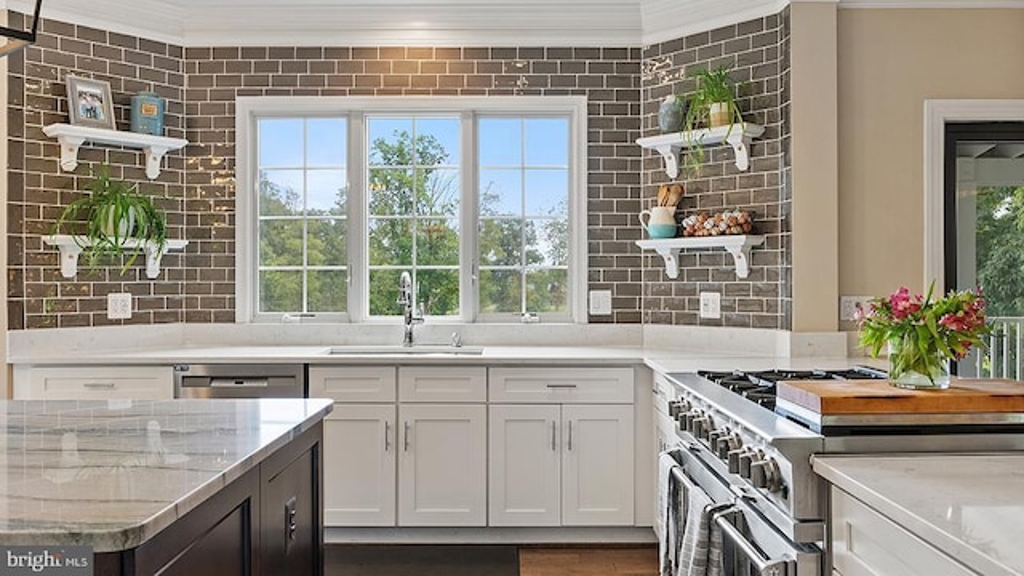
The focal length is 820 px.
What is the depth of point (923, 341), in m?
1.931
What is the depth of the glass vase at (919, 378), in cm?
194.1
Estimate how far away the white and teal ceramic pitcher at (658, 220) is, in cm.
397.7
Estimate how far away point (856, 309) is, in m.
3.713
